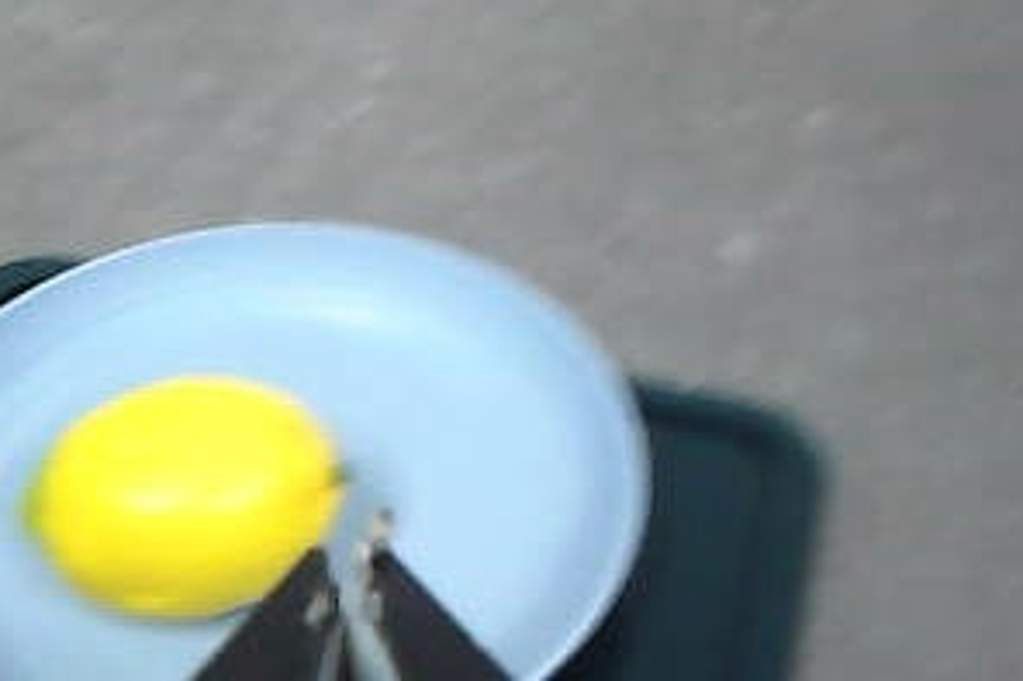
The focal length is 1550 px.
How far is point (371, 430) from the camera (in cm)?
44.1
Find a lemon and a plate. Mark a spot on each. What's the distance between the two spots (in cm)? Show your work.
Lemon: pixel (191, 485), depth ≈ 36.6 cm
Plate: pixel (475, 413), depth ≈ 44.0 cm
Difference across the image ≈ 7.4 cm
Depth difference = 44.0 - 36.6 = 7.4 cm
Straight-line distance = √(difference across the image² + depth difference²) = √(7.4² + 7.4²) = 10.5 cm
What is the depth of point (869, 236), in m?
0.525
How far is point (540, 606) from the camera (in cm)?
38.2
